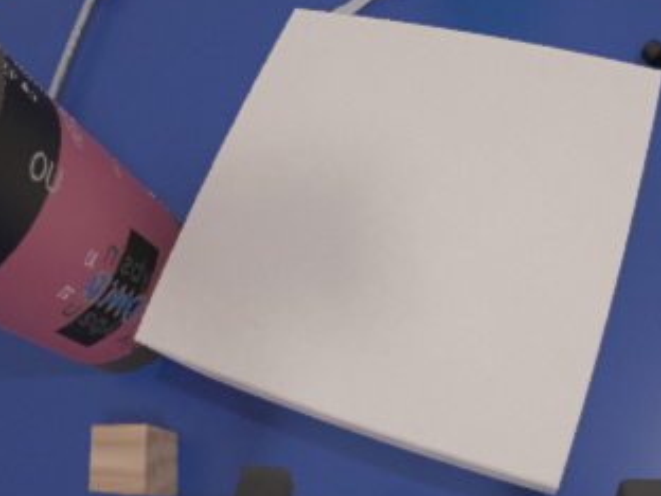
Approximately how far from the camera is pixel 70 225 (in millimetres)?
179

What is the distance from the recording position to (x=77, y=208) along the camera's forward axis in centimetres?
18.0

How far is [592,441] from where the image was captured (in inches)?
7.38

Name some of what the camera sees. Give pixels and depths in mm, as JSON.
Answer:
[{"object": "cube", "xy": [132, 461], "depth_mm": 205}, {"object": "box", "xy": [414, 238], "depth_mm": 177}]

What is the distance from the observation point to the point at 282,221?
191 mm

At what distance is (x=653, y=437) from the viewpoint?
0.597 ft

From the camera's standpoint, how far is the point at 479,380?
158 millimetres

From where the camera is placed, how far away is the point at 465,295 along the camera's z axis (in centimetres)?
16.7
